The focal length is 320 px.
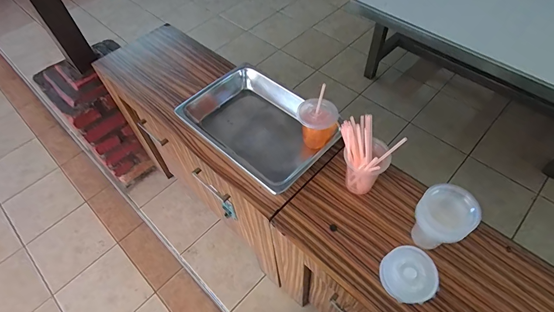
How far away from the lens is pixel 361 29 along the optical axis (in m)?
1.93

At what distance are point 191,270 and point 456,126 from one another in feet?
4.45

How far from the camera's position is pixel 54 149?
1627 mm

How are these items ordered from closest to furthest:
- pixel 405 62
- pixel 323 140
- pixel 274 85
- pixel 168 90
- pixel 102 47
pixel 323 140
pixel 274 85
pixel 168 90
pixel 102 47
pixel 405 62

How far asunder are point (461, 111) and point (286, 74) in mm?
910

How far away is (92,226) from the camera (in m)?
1.39

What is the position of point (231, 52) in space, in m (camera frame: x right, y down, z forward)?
(-0.273, -0.618, 1.919)

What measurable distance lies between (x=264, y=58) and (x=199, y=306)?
4.364 ft

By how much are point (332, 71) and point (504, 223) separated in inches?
42.64

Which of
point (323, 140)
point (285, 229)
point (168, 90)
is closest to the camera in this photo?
point (285, 229)

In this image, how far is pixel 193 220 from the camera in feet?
4.32

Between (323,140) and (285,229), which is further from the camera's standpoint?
(323,140)

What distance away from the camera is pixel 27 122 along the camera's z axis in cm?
170.5

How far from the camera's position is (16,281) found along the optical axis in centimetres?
126.8

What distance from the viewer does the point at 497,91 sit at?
161.2cm

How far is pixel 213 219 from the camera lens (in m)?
1.31

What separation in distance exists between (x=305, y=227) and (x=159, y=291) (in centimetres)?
87.3

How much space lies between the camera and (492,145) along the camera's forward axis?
4.785 ft

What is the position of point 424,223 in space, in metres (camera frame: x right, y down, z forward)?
(0.262, 0.120, 0.571)

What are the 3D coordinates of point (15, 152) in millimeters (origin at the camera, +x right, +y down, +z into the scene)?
(-1293, -18, 1588)

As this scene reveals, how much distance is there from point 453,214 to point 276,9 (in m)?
1.92

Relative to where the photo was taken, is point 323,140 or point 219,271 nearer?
point 323,140

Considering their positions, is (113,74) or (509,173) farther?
(509,173)
